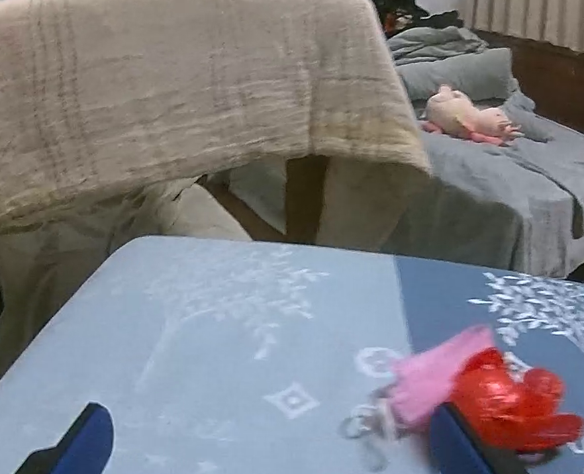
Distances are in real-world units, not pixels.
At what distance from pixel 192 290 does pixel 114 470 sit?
0.568 feet

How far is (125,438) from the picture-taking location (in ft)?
0.64

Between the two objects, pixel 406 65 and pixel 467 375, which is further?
pixel 406 65

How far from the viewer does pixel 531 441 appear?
0.18 metres

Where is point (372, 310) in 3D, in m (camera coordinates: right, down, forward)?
(0.063, 0.057, 0.312)

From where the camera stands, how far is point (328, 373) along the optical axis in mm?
251

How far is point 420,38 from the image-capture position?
1620mm

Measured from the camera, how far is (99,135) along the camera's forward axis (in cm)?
44.0

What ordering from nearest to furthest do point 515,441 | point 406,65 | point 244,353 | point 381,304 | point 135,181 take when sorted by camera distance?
1. point 515,441
2. point 244,353
3. point 381,304
4. point 135,181
5. point 406,65

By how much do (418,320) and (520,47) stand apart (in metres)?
3.02

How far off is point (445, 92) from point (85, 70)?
1.14 metres

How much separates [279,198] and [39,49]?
1222mm

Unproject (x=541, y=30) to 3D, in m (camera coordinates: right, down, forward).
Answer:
(1.746, -1.533, 2.216)

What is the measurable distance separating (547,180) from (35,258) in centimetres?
175.5

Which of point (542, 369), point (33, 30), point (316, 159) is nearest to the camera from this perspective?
point (542, 369)

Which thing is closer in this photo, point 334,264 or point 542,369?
point 542,369

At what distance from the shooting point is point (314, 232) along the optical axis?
0.72 metres

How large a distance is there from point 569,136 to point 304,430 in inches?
87.76

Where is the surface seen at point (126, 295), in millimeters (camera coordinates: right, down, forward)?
(-139, 46, 320)

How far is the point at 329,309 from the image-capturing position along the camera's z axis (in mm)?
312

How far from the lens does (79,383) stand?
0.754 feet

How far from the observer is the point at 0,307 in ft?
3.68

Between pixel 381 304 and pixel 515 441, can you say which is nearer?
pixel 515 441
